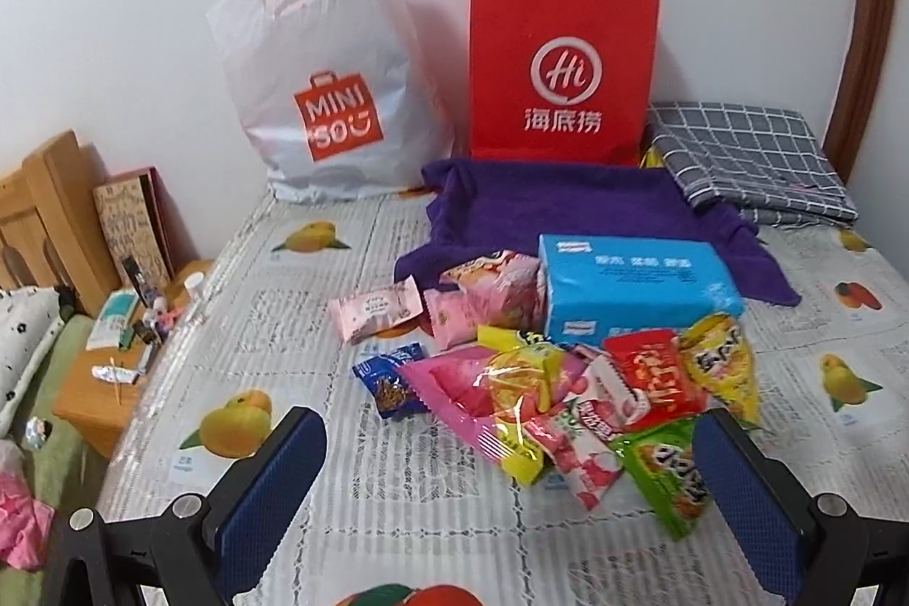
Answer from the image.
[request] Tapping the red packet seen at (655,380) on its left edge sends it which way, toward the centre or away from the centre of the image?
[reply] Away from the centre
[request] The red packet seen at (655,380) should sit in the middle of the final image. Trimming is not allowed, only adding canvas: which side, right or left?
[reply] Right
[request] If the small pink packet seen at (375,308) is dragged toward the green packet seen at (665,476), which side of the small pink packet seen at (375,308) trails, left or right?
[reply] Left
